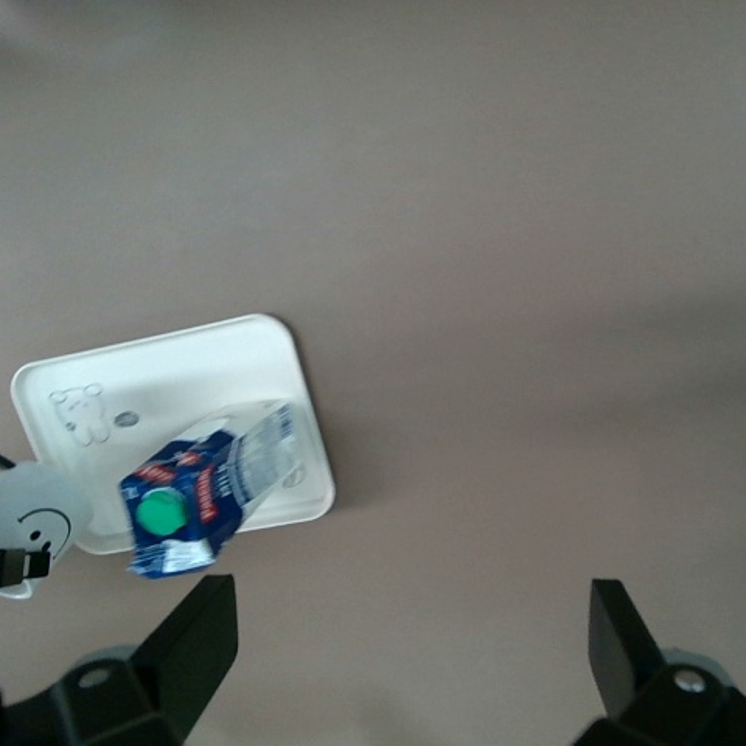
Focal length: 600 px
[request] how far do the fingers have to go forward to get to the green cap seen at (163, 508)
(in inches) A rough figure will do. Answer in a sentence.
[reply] The remaining forward travel before the fingers are even with the green cap seen at (163, 508) is 10 in.
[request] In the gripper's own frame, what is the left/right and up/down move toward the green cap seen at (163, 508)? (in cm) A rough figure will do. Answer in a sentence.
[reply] To line the gripper up with the green cap seen at (163, 508) in its own frame, it should move 20 cm to the left and 7 cm down.
